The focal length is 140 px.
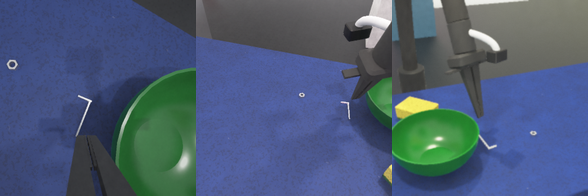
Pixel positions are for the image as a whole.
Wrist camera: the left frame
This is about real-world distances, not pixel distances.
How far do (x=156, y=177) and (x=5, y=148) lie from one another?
0.213m

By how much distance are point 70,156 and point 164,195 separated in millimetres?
133

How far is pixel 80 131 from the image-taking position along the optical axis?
19.5cm

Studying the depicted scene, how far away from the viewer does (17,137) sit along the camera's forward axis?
6.71 inches

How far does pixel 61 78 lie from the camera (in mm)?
195

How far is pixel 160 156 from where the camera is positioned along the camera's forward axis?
220 mm

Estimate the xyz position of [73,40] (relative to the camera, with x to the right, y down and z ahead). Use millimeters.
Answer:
(-38, -87, 205)

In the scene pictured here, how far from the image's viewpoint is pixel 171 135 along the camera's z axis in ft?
0.749

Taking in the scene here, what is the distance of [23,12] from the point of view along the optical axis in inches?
7.40

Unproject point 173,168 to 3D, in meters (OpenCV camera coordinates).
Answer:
(0.105, 0.102, 0.223)

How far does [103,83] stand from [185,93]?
0.352 feet

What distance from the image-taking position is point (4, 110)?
0.553ft

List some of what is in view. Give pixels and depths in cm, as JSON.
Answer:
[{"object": "nut", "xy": [11, 62], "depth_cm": 17.4}, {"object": "bowl", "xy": [185, 136], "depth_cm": 23.3}, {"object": "hex key", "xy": [84, 113], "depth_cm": 19.6}]

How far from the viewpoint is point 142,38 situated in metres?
0.237

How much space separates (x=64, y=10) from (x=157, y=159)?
262 millimetres
